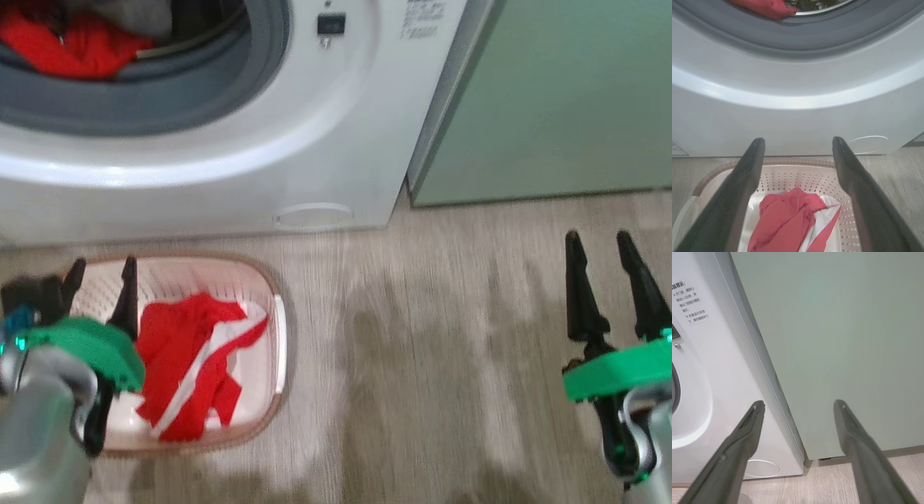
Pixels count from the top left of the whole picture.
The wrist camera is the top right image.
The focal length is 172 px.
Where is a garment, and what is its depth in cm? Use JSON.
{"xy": [787, 220], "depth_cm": 32.3}
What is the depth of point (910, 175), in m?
0.52
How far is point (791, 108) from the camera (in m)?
0.29
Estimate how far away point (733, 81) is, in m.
0.25
